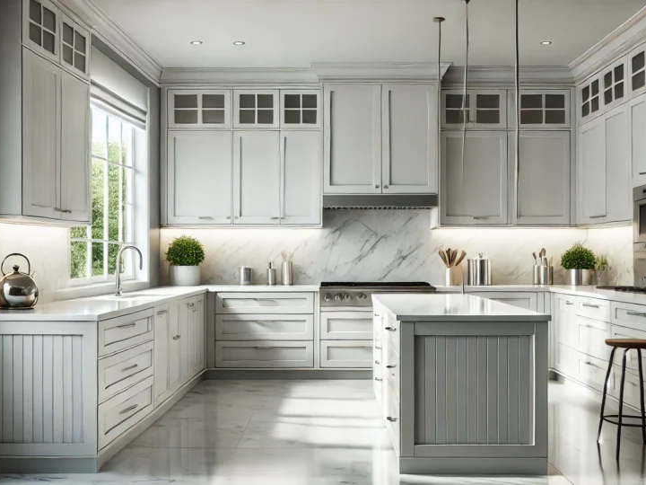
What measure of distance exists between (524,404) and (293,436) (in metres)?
1.47

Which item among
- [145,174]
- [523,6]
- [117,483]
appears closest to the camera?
[117,483]

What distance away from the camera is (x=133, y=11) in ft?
15.0

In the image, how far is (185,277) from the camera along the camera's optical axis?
618cm

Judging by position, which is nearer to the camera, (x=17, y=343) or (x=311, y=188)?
(x=17, y=343)

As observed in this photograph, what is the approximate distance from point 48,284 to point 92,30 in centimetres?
179

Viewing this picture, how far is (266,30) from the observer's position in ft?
16.4

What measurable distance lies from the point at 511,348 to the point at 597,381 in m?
2.02

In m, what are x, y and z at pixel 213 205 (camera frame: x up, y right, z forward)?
(0.34, -1.01, 6.15)

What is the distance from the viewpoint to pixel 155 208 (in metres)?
6.09

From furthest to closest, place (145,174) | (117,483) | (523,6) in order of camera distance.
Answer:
(145,174) → (523,6) → (117,483)

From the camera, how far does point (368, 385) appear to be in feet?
18.7

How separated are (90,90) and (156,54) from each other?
1.30m

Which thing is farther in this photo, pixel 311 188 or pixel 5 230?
pixel 311 188

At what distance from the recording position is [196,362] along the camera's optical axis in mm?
5592

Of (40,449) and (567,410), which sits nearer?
(40,449)

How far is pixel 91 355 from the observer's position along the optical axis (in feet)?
11.1

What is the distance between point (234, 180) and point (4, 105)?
2.82 m

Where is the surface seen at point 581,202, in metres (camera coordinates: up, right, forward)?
(0.36, 2.31, 6.04)

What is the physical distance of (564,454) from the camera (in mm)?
3780

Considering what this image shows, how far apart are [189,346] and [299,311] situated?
41.2 inches

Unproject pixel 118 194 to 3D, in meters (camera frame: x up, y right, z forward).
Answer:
(0.41, -1.73, 5.59)

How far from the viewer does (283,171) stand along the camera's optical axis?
614 centimetres
